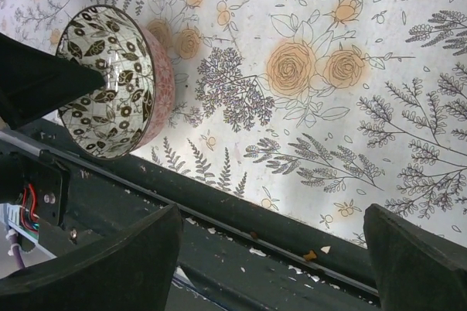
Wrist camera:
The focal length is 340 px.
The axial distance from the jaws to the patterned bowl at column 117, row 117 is 15.2 cm.
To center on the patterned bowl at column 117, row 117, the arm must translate left.
